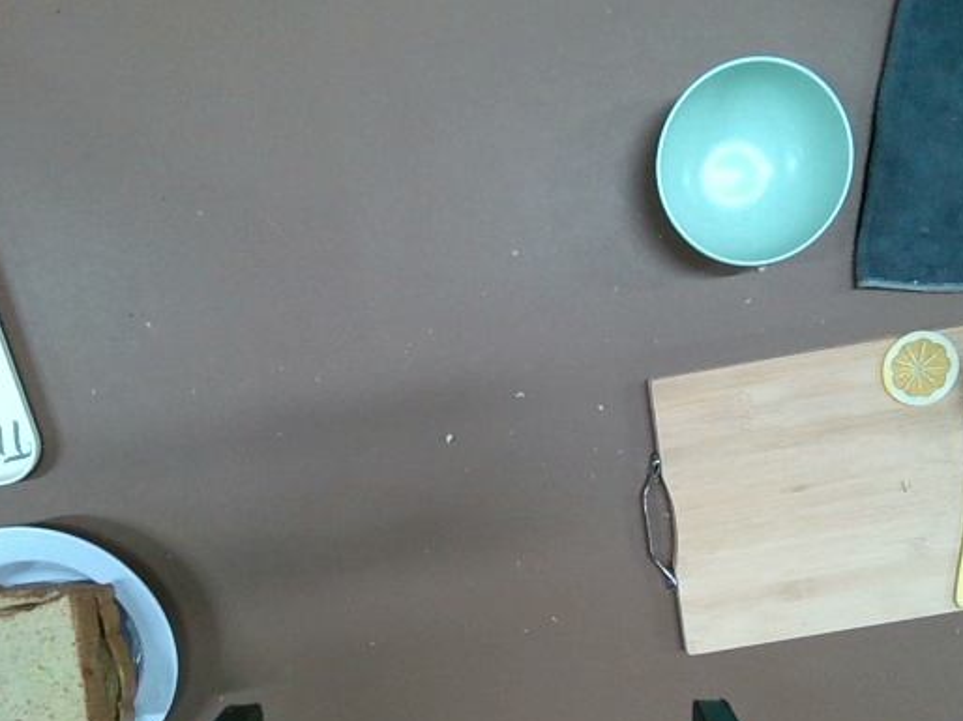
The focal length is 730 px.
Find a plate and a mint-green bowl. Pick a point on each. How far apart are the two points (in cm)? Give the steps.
Plate: pixel (19, 555), depth ≈ 57.2 cm
Mint-green bowl: pixel (755, 147), depth ≈ 52.3 cm
Offset across the image ≈ 64.6 cm
Depth offset = 57.2 - 52.3 = 4.9 cm
Distance = sqrt(offset across the image^2 + depth offset^2) = sqrt(64.6^2 + 4.9^2) = 64.8 cm
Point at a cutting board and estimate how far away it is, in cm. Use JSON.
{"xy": [817, 489], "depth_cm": 57.9}
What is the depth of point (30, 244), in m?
0.55
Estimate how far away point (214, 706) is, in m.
0.64
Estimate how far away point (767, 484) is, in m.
0.58
